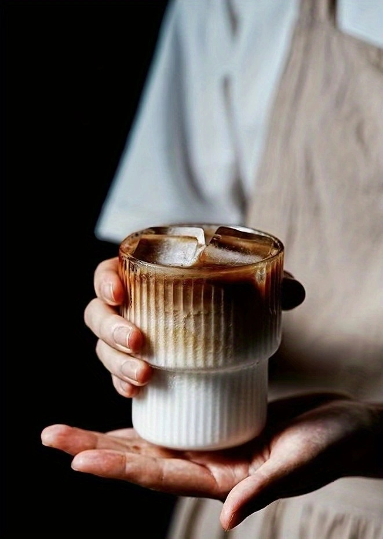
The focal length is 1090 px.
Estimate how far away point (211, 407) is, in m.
0.51
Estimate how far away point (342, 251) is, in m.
0.65
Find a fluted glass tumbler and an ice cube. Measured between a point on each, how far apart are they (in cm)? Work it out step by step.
Fluted glass tumbler: at (204, 330), depth ≈ 48.5 cm
Ice cube: at (236, 248), depth ≈ 51.0 cm
Difference in the image plane ≈ 4.0 cm
Depth difference = 51.0 - 48.5 = 2.5 cm
Straight-line distance = √(difference in the image plane² + depth difference²) = √(4.0² + 2.5²) = 4.7 cm
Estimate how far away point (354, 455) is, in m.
0.53
